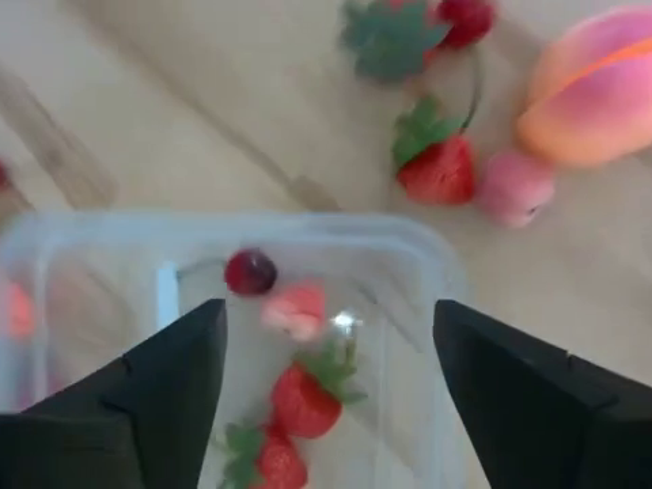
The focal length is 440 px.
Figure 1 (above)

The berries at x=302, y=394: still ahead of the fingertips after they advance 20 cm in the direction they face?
no
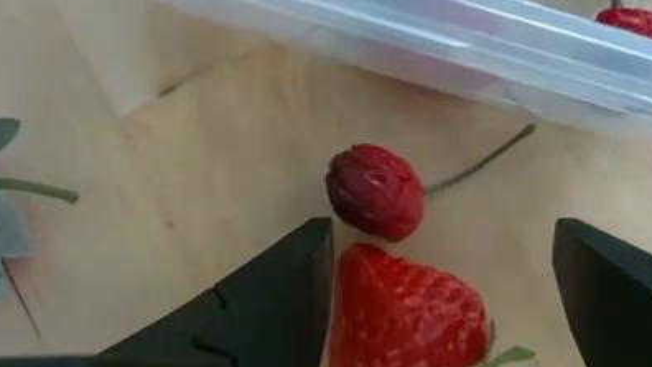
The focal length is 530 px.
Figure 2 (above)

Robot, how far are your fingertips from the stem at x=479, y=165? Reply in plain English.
The Euclidean distance from the gripper fingertips to the stem at x=479, y=165 is 2.7 cm.
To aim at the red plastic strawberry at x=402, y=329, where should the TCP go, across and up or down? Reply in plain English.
Aligning the claw with the red plastic strawberry at x=402, y=329 in the gripper frame takes 1.1 cm to the left and 1.0 cm down.
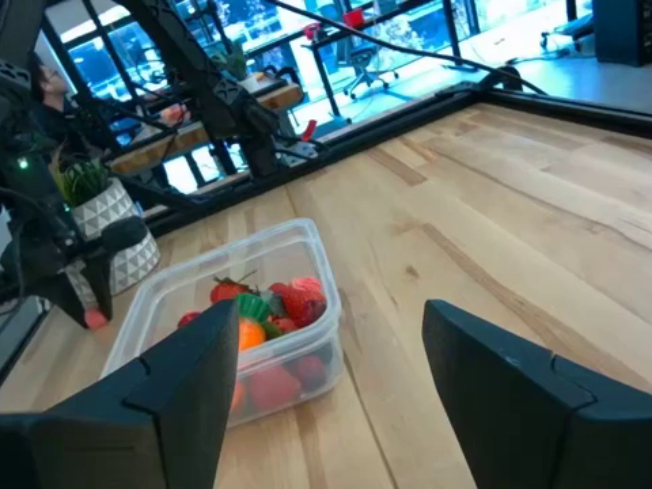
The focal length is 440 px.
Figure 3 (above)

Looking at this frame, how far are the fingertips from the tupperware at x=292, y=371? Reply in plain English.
Straight-line range from the fingertips to the tupperware at x=292, y=371: 20.0 cm.
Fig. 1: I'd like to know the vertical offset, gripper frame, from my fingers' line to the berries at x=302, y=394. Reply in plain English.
In the tool frame, the up-or-down offset from the tool line to the berries at x=302, y=394 is 8.5 cm down.
